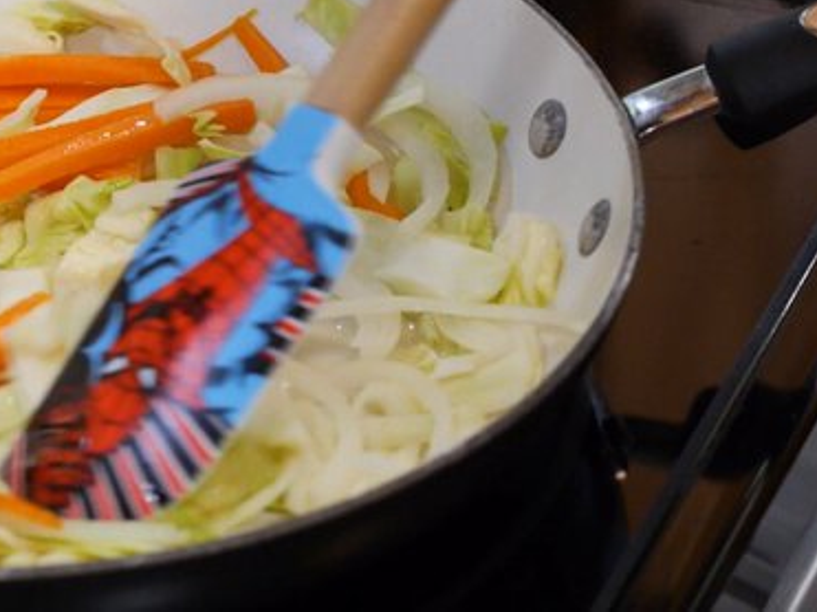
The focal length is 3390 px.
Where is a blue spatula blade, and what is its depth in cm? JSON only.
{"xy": [192, 331], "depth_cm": 65.6}
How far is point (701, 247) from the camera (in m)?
0.754
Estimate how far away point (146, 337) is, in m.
0.659
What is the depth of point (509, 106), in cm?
76.7
